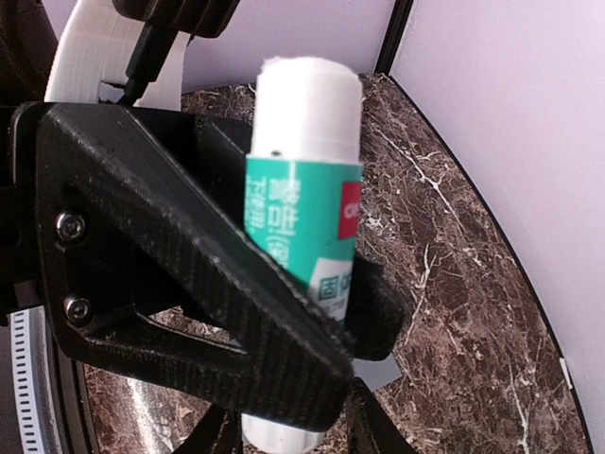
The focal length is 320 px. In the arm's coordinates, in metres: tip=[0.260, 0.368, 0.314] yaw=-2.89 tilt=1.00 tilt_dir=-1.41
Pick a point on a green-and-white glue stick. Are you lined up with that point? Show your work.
Green-and-white glue stick: pixel (302, 218)
Spot straight below the gripper: (294, 392)
Error right in the image ≈ -0.008 m, ignoring height (the point only appears right of the landing spot because of the viewpoint)
Error up in the image ≈ 0.023 m
Image right, in the arm's axes = (cos(yaw), sin(yaw)) = (cos(-2.89), sin(-2.89)) = (-0.969, -0.249)
Image up, in the arm's axes = (-sin(yaw), cos(yaw)) = (0.249, -0.969)
Move = error right × image right + error up × image up = -0.008 × (-0.969, -0.249) + 0.023 × (0.249, -0.969) = (0.013, -0.020) m
Goal = tip + move = (0.260, 0.368) + (0.013, -0.020) = (0.273, 0.348) m
Length of the move = √(0.013² + (-0.020)²) = 0.024 m
Lined up (within 0.02 m)? 0.024 ≥ 0.02, so no
